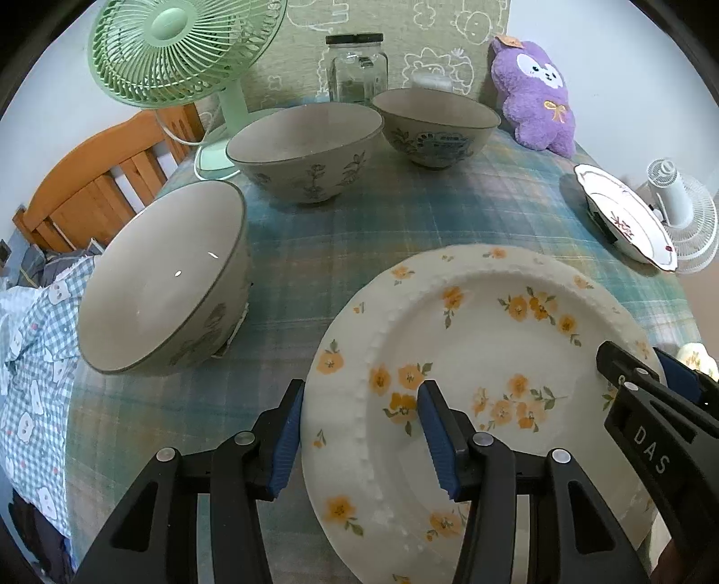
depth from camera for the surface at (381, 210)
around 21.9 cm

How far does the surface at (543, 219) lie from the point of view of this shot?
around 21.4 cm

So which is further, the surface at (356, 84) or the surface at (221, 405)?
the surface at (356, 84)

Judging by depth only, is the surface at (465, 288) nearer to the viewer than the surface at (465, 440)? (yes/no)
no

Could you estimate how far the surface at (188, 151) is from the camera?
around 38.6 cm

